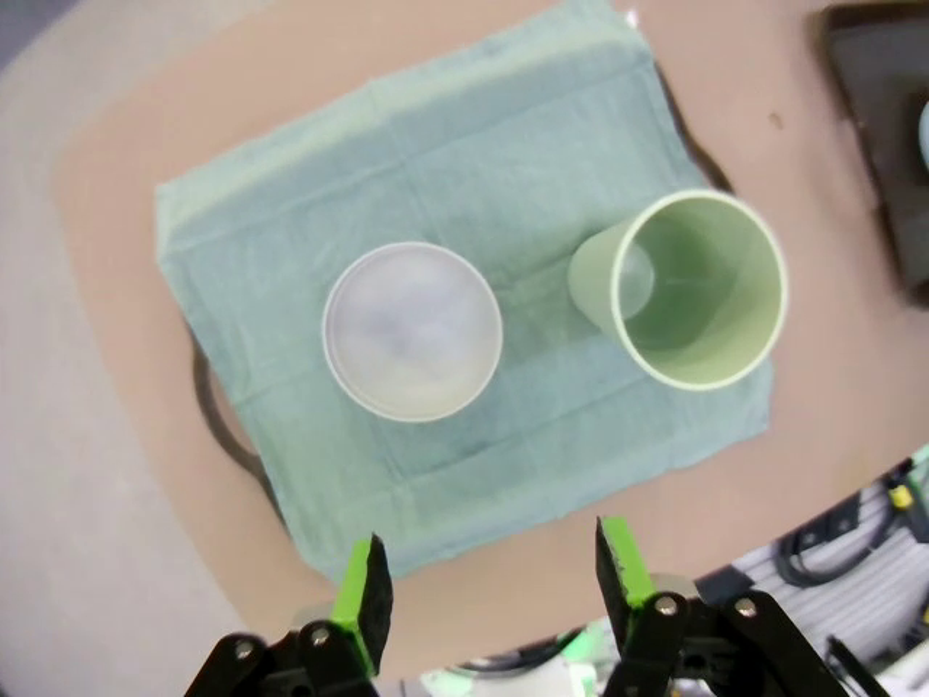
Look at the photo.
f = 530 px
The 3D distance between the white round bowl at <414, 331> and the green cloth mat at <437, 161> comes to 4.7 inches.
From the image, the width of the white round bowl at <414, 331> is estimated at 4.8 inches.
